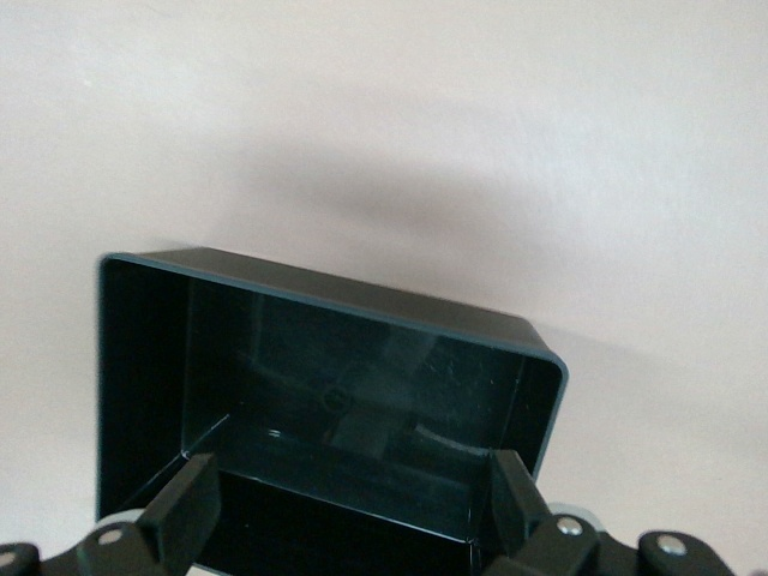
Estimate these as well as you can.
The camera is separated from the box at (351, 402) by 42.9 cm.
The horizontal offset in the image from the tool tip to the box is 2.0 cm to the left.
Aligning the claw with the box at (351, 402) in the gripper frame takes 2.0 cm to the left and 7.5 cm down.
